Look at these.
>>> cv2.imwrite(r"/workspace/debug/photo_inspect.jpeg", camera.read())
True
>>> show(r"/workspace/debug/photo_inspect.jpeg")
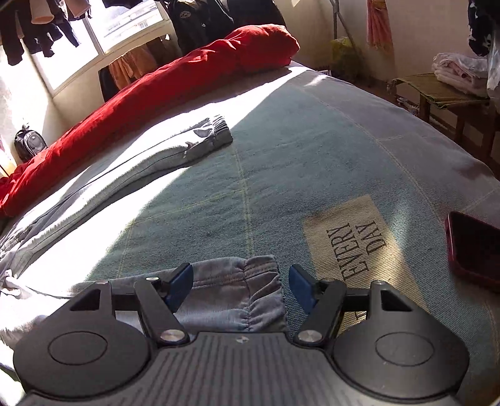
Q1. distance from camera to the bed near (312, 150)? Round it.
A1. Roughly 11 inches

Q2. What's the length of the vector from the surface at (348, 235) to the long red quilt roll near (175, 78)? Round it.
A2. Roughly 28 inches

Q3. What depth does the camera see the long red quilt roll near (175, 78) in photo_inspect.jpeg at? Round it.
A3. Roughly 25 inches

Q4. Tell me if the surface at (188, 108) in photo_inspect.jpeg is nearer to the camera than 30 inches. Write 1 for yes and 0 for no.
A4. 1

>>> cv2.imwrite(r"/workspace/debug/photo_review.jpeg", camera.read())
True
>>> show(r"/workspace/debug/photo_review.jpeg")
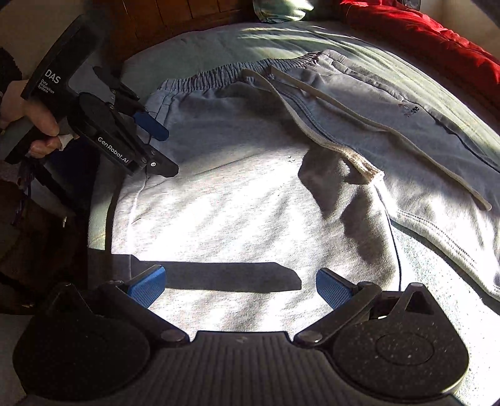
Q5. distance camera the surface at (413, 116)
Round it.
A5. Roughly 10 inches

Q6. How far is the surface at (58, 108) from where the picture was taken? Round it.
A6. Roughly 6 inches

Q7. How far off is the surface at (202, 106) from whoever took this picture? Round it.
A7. Roughly 12 inches

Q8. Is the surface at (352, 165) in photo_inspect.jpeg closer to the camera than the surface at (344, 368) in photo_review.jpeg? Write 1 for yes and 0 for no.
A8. 0

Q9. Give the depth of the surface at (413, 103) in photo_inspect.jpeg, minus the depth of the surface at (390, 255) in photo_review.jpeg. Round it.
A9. 33 inches

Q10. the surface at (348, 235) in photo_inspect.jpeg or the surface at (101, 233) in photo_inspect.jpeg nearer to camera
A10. The surface at (348, 235) in photo_inspect.jpeg

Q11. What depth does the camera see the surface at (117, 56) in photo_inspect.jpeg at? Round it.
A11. Roughly 67 inches

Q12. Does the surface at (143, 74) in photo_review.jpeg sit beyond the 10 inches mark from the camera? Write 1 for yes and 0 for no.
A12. 1

